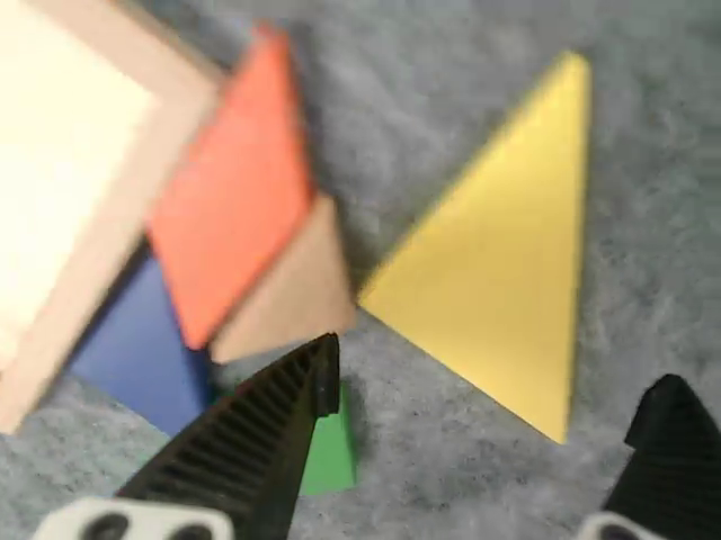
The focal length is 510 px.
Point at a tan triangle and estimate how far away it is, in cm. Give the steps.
Location: (301, 300)
Edges: (265, 274), (342, 330)
Size in pixels = sqrt((342 - 265)^2 + (330 - 274)^2) = 95 px
Actual size ≈ 2.4 cm
Depth = focal length * actual size / size in pixels = 510 * 2.4 / 95 = 12.9 cm
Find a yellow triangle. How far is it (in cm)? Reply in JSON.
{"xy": [479, 286], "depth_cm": 12.3}
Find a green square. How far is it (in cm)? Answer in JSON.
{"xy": [329, 471], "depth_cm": 15.1}
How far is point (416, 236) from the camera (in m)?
0.118
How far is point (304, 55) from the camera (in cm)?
10.5
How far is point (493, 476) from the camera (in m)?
0.159
